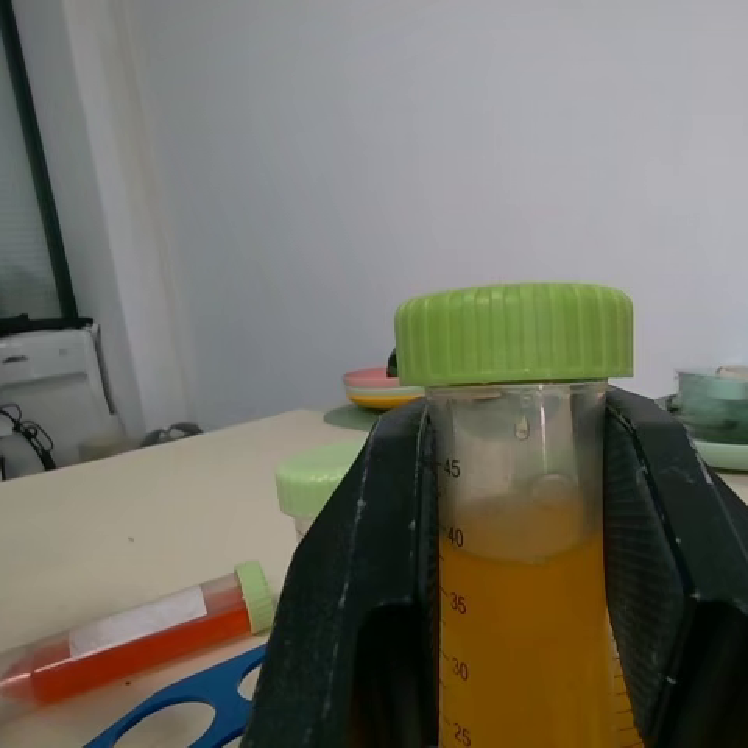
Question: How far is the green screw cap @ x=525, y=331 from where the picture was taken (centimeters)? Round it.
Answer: Depth: 8 cm.

